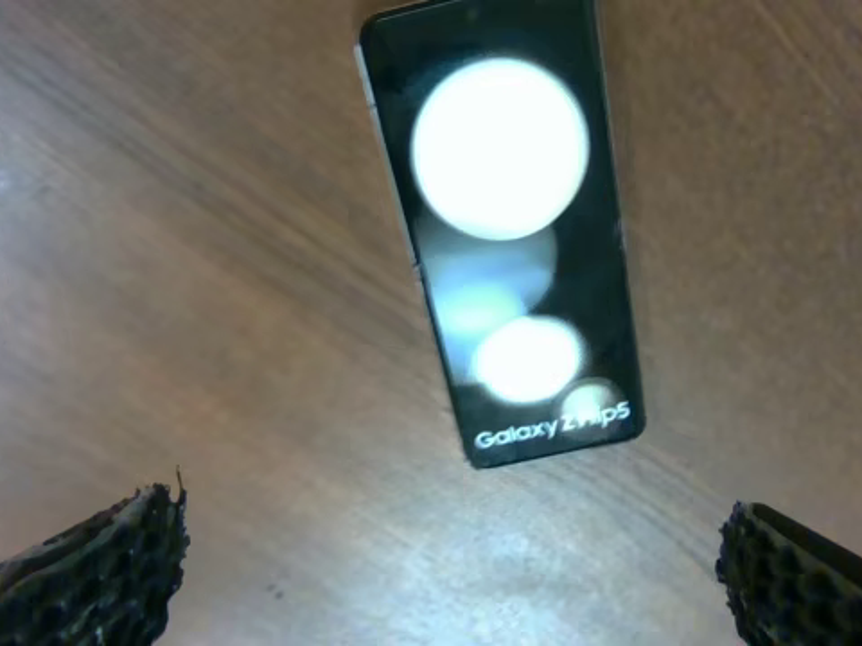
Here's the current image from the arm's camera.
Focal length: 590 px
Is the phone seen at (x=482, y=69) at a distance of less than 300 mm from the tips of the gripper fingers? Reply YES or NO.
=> YES
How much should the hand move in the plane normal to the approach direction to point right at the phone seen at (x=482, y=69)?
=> right 6 mm, then up 64 mm
